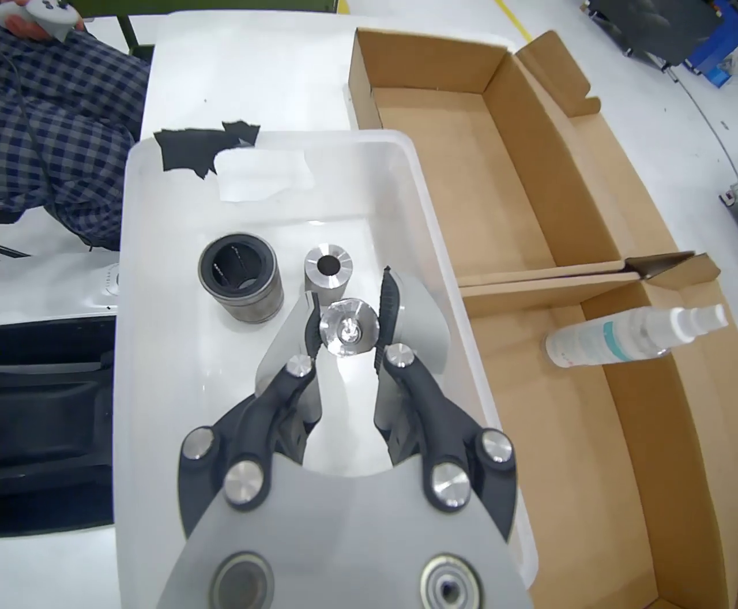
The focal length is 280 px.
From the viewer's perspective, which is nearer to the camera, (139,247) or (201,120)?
(139,247)

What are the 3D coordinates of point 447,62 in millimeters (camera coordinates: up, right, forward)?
(304, 118, 340)

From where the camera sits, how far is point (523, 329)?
0.281 m

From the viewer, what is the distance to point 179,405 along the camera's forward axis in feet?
0.697

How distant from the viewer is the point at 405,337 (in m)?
0.102

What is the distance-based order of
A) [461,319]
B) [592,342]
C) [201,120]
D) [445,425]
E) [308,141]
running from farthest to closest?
[201,120] > [592,342] > [308,141] > [461,319] > [445,425]

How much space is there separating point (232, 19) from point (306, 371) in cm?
54.3

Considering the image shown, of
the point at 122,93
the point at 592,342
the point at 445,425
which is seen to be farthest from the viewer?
the point at 122,93

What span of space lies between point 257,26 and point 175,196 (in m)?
0.349

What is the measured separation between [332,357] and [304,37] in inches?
17.98

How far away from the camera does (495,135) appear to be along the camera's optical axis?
367 mm

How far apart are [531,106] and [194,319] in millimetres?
446

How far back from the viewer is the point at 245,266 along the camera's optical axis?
0.706 ft

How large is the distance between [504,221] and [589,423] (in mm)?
233

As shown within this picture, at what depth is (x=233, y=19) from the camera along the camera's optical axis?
37.4cm

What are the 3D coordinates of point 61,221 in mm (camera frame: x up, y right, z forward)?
(125, -493, 430)

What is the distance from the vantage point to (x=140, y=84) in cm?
42.2

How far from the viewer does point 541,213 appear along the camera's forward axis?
1.061 ft

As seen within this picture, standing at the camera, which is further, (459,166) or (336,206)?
(459,166)

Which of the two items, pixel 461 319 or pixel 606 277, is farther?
pixel 606 277

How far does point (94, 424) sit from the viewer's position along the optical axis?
1.495 ft

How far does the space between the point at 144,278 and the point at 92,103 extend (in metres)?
0.482

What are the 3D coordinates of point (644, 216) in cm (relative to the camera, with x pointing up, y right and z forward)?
(12.1, 44.0, 38.3)
